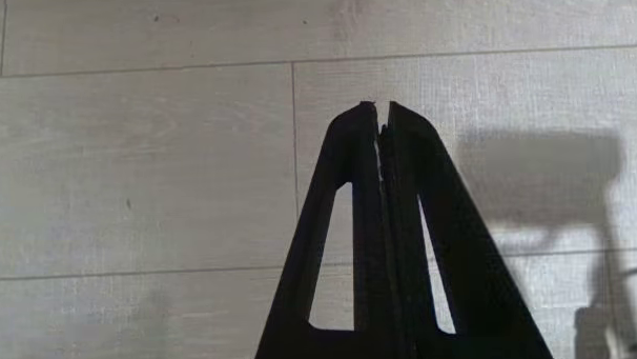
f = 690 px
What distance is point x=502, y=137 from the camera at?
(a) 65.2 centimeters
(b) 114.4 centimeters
(a) 65.2 centimeters
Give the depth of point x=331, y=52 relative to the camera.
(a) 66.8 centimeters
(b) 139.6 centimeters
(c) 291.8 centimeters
(a) 66.8 centimeters
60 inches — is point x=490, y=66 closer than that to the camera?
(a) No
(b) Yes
(b) Yes
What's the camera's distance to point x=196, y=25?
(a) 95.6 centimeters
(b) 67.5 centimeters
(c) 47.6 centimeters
(b) 67.5 centimeters
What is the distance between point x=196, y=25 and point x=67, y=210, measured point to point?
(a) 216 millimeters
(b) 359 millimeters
(a) 216 millimeters
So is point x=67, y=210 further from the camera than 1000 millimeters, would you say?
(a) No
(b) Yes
(a) No
